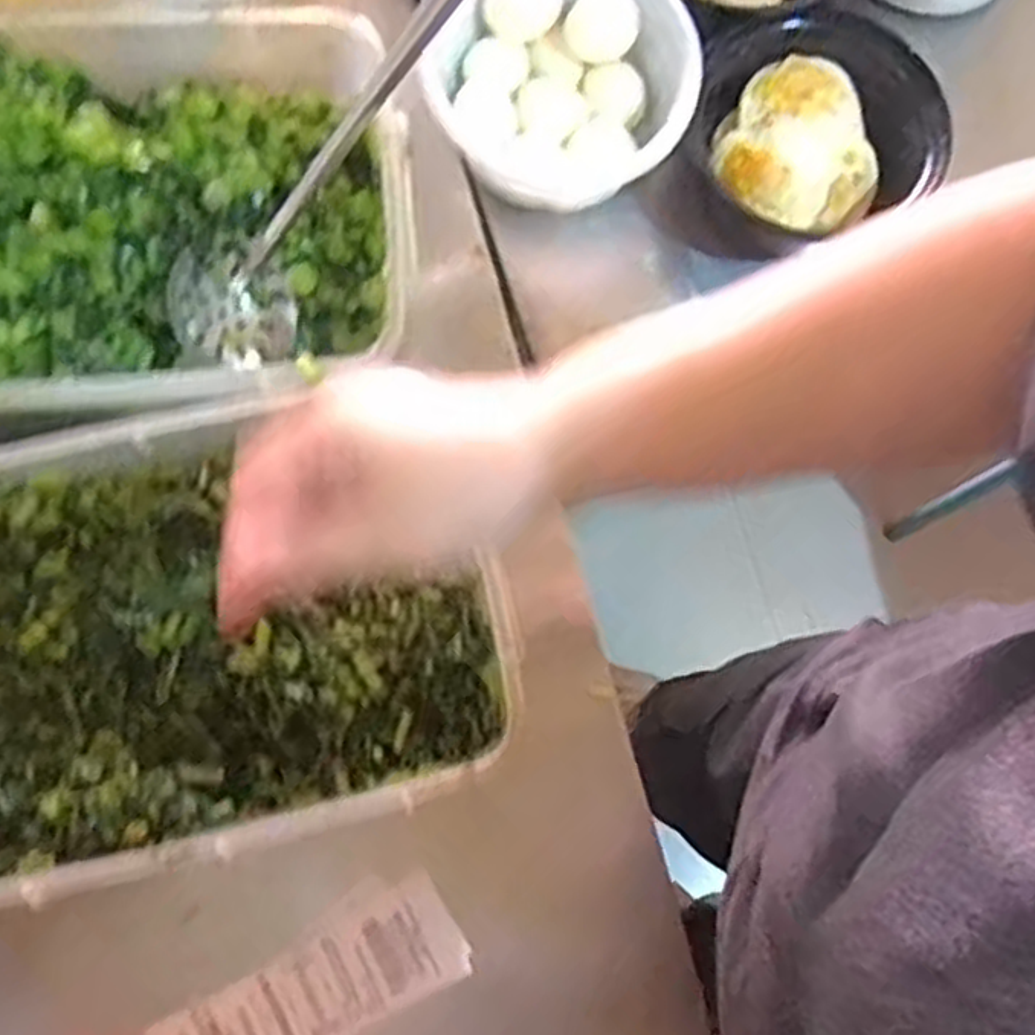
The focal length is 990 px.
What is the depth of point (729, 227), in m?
0.630
